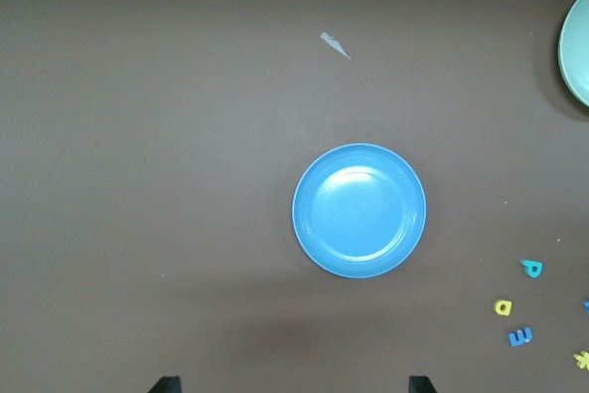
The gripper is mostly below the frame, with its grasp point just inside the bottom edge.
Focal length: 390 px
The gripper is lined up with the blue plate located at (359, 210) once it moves 0.067 m to the right and 0.069 m up.
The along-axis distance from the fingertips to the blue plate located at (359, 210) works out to 0.424 m.
